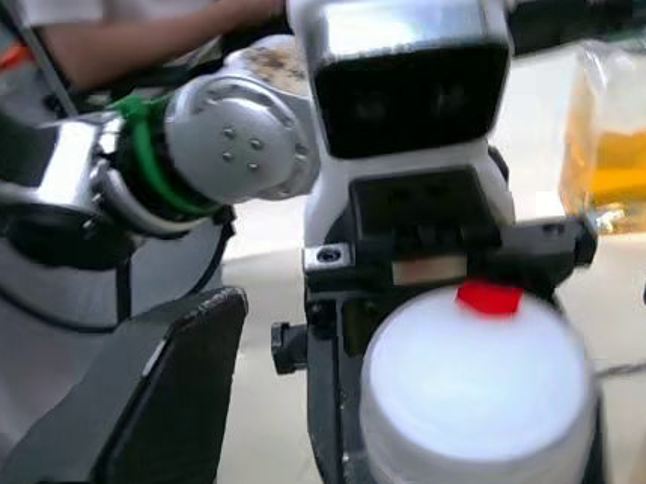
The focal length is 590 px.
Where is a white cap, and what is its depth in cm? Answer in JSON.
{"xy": [479, 395], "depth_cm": 8.7}
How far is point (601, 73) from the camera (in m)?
0.36
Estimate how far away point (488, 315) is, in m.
0.10
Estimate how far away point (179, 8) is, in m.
1.00
